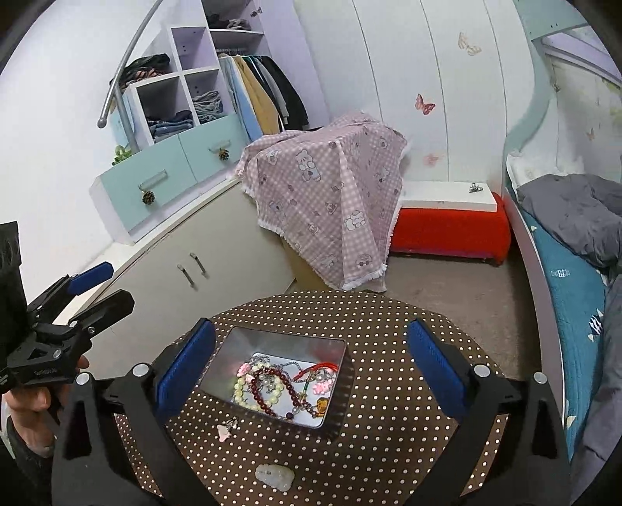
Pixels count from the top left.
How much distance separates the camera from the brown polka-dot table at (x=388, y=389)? about 22.4 cm
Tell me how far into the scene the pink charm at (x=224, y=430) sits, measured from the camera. about 21.8 cm
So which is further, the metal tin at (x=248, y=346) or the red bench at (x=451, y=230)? the red bench
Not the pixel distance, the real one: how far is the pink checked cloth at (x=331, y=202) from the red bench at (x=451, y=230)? about 71.1 cm
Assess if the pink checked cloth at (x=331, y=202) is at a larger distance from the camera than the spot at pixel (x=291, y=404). yep
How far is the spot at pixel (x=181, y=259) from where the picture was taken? about 77.9 cm
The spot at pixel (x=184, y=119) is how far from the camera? about 80.1 cm
